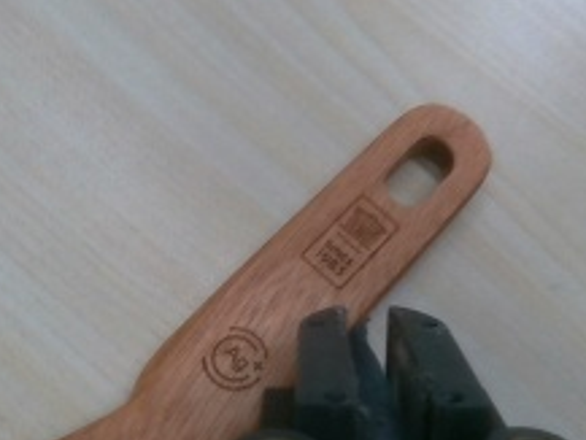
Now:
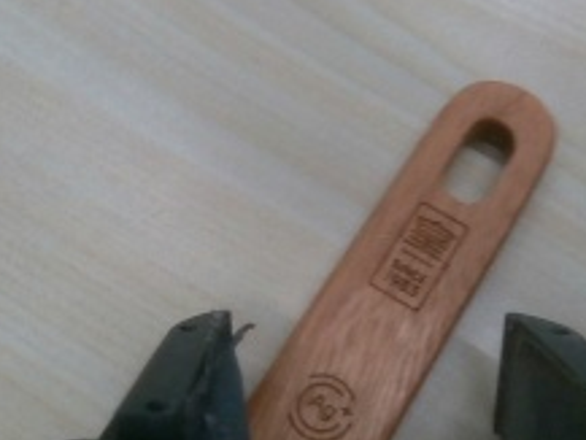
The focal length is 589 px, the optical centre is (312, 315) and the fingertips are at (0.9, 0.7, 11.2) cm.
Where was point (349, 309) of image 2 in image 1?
[277, 275]
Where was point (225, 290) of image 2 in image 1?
[166, 240]
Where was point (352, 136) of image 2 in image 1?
[310, 125]
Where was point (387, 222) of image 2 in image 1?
[327, 207]
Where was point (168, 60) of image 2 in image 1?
[154, 18]
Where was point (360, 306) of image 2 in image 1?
[288, 275]
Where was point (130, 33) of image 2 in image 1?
out of view
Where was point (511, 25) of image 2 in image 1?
[471, 66]
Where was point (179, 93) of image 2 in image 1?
[158, 50]
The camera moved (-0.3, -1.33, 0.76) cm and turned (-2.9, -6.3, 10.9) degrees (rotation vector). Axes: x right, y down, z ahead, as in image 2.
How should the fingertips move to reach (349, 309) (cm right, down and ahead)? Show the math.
In image 1: (277, 275)
Lens distortion: small
Corrected for the turn = (277, 275) rotated by (2.9, 6.3, -10.9) degrees = (332, 246)
Shift in y = 246 - 309 = -63 px
Pixels from centre = 246 - 315 = -69 px
Depth = (focal length * move down - pixels from centre * move ahead) / shift = (589 * (-1.33) - (-69) * 0.76) / (-63) = (-783.37 - (-52.44)) / (-63) = -730.93 / (-63) = 11.6 cm
Right of the camera = (x - centre x) * depth / focal length = (349 - 312) * 11.6 / 589 = 0.7 cm
Down from the camera = (y - centre y) * depth / focal length = (309 - 315) * 11.6 / 589 = -0.1 cm
From the fingertips = (right, down, depth) - fingertips = (0.7, -0.1, 11.6) - (0.9, 0.7, 11.2) = (-0.2, -0.8, 0.4) cm
Between the fingers? maybe
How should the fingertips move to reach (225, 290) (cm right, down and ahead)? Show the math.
In image 1: (166, 240)
Lens distortion: small
Corrected for the turn = (166, 240) rotated by (2.9, 6.3, -10.9) degrees = (218, 234)
Shift in y = 234 - 290 = -56 px
Pixels from centre = 234 - 315 = -81 px
Depth = (focal length * move down - pixels from centre * move ahead) / shift = (589 * (-1.33) - (-81) * 0.76) / (-56) = (-783.37 - (-61.56)) / (-56) = -721.81 / (-56) = 12.9 cm
Right of the camera = (x - centre x) * depth / focal length = (225 - 312) * 12.9 / 589 = -1.9 cm
Down from the camera = (y - centre y) * depth / focal length = (290 - 315) * 12.9 / 589 = -0.5 cm
From the fingertips = (right, down, depth) - fingertips = (-1.9, -0.5, 12.9) - (0.9, 0.7, 11.2) = (-2.8, -1.2, 1.7) cm
Between the fingers? no
